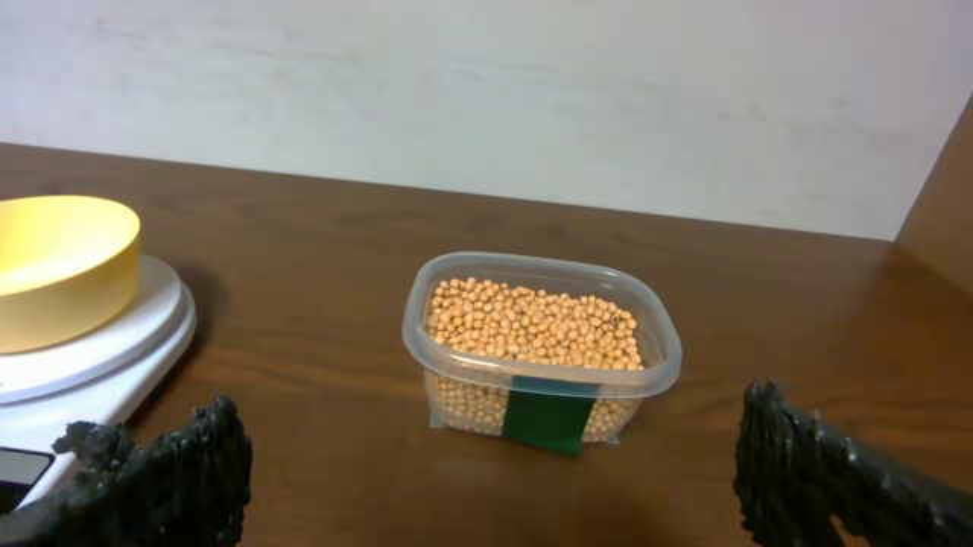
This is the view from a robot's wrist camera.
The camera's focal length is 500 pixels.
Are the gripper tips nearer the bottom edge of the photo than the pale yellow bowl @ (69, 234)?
yes
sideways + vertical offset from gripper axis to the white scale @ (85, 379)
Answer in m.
left 0.215 m; down 0.092 m
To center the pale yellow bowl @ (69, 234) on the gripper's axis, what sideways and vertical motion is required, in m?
left 0.275 m; down 0.041 m
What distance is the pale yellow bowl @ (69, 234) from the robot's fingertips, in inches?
14.2 in
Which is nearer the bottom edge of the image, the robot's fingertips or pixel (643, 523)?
pixel (643, 523)
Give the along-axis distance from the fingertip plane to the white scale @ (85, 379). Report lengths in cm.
14.3 cm
